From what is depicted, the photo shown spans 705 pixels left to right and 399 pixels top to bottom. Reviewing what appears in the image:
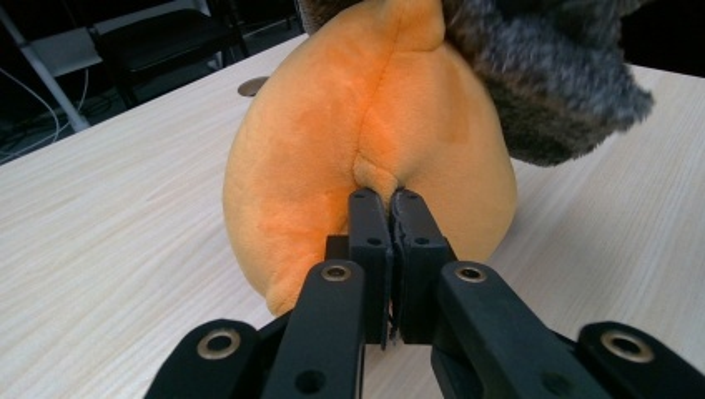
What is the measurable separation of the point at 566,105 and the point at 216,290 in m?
0.198

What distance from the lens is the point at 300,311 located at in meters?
0.061

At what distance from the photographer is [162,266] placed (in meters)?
0.229

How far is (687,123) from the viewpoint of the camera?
286 millimetres

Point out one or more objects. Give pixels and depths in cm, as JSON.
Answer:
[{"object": "orange plush", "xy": [333, 132], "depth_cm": 10.2}]

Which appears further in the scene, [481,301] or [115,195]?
[115,195]

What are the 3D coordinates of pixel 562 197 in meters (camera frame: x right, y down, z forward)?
(0.141, -0.002, 0.242)

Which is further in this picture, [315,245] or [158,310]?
[158,310]

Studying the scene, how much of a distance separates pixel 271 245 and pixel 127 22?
70.09 inches

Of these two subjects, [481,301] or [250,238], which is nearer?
[481,301]

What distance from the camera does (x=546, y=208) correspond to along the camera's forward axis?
0.774 ft

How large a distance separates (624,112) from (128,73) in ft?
4.360

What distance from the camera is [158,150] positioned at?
331mm

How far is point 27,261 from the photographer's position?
24.3 cm

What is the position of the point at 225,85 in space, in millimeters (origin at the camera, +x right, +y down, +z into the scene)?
(-150, -134, 422)

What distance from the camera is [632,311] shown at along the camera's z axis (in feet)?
0.590

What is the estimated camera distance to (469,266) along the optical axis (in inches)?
2.89

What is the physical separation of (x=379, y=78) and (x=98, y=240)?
0.786 feet
